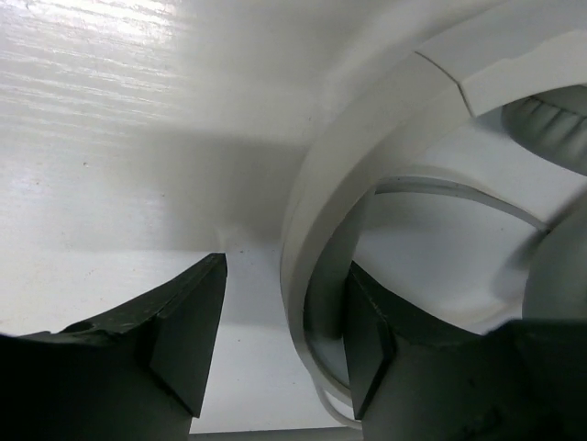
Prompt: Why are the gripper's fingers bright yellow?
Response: The gripper's fingers aren't bright yellow; they are black.

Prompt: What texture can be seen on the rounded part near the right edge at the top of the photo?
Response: It has a row of ridges or folds around it.

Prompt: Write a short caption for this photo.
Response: A dark two-fingered gripper reaches around the curved band of what looks like a pair of white headphones on a pale surface.

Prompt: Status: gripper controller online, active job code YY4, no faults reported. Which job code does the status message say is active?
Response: The active job code is YY4.

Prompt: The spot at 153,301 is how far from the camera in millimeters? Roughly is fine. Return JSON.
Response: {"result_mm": 94}

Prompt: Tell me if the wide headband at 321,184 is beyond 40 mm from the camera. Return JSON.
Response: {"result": true}

